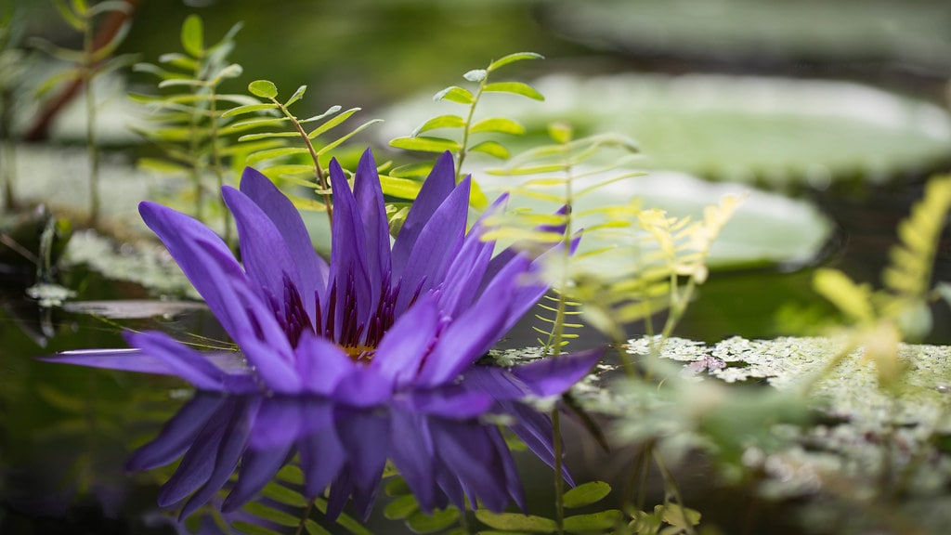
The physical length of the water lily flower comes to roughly 6 in.
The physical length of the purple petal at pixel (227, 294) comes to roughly 2 in.
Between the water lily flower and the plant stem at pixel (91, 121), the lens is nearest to the water lily flower.
